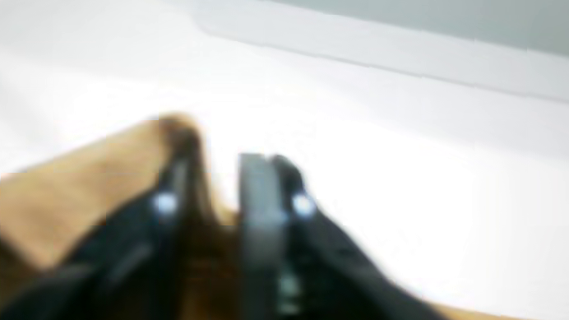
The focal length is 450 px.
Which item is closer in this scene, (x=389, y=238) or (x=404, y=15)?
(x=389, y=238)

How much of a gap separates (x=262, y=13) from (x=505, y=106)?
0.245 m

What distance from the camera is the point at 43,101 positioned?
13.92 inches

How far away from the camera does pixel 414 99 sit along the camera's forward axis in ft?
1.439

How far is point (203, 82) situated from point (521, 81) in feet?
1.008

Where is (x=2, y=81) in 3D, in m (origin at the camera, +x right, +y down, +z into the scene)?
(-0.238, -0.068, 0.357)

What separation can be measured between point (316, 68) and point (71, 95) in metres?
0.221

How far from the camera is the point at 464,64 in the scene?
477 millimetres

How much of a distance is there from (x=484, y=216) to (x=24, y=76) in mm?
397

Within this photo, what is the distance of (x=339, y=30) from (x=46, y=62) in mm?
279

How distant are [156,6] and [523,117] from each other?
35.9 cm

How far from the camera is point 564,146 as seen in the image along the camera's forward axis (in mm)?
437

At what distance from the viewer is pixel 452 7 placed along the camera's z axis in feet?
1.556

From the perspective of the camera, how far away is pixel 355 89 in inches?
17.00

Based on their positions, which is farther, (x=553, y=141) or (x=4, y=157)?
(x=553, y=141)

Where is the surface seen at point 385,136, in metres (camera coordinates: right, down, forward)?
(0.084, -0.019, 0.407)

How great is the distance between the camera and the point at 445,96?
0.448m

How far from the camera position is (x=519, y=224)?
1.243 ft

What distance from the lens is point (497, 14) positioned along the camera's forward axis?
0.478 m

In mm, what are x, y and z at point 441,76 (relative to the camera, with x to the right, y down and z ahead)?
(145, -76, 461)
